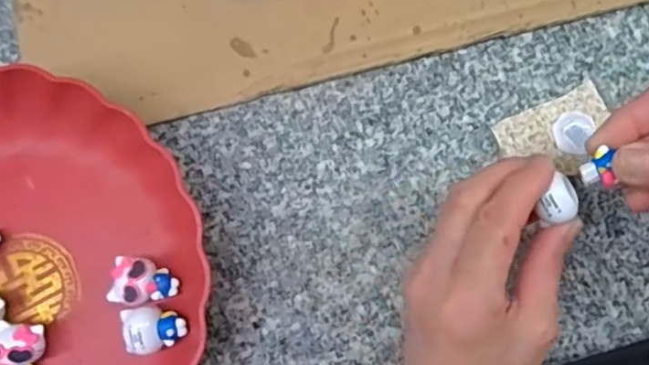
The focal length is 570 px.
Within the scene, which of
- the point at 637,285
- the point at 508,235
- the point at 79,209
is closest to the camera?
the point at 508,235

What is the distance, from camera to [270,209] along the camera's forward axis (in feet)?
1.164

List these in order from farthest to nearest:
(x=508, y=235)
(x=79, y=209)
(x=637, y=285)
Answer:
(x=79, y=209) > (x=637, y=285) > (x=508, y=235)

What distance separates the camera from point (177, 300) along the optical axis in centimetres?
34.2

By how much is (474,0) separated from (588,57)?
81 millimetres

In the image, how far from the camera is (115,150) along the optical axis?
0.346m

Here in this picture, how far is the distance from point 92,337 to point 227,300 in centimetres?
7.8

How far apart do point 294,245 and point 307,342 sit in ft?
0.185

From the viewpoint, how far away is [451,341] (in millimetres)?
242

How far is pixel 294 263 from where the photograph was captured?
34.8 cm

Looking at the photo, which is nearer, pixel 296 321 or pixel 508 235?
pixel 508 235

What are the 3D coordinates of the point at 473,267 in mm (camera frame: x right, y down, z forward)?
(63, 36, 238)

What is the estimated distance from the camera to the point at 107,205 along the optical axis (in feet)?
1.182

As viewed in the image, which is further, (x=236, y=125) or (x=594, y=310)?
(x=236, y=125)

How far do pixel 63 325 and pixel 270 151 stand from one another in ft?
0.506

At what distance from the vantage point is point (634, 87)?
338mm

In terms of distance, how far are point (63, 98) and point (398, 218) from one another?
19.9cm

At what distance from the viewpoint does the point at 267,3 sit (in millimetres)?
365

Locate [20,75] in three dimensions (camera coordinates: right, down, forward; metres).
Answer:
(-0.163, -0.058, 0.332)

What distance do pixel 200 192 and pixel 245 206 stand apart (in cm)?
2.9

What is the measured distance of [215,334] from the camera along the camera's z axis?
34.7 centimetres

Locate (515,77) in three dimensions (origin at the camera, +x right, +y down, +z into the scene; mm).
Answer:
(120, -66, 349)
